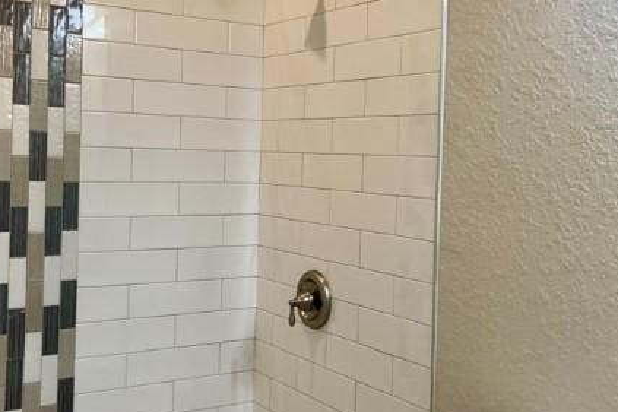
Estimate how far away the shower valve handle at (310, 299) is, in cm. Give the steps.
Endpoints: (313, 269), (313, 330)
Actual size ≈ 17.7 cm
Size in the image = 330 − 269 = 61 px
Focal length ≈ 800 px
Distance = focal length × actual size ÷ size in the image = 800 × 17.7 ÷ 61 = 232.1 cm
